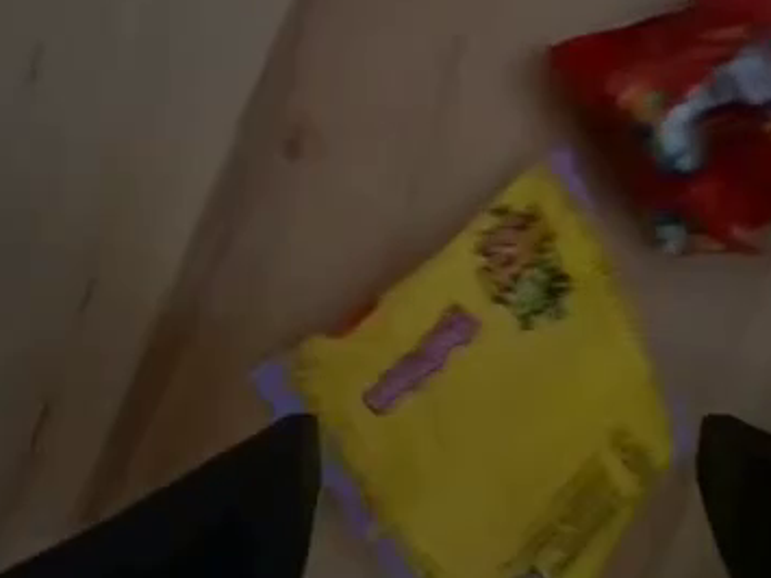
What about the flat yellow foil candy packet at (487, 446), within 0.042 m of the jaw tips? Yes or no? yes
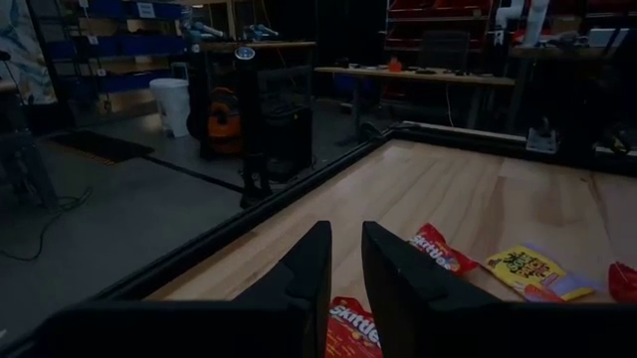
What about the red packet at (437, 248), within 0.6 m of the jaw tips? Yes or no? yes
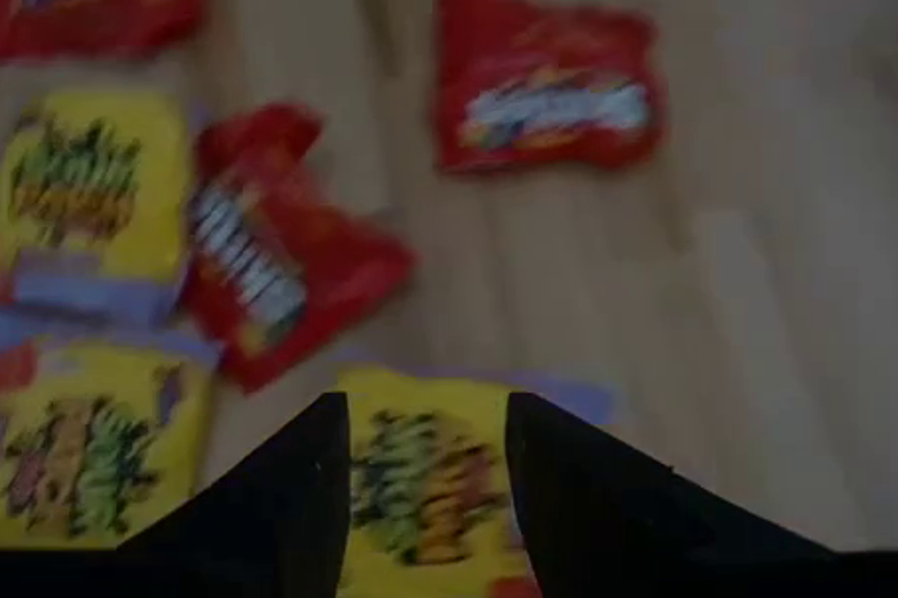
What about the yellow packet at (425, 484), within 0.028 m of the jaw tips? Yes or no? no
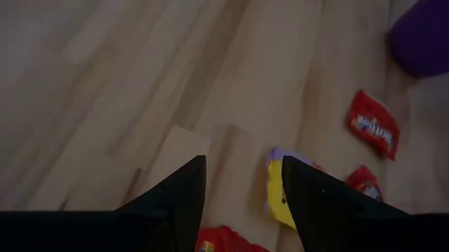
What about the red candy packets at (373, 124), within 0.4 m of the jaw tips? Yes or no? yes
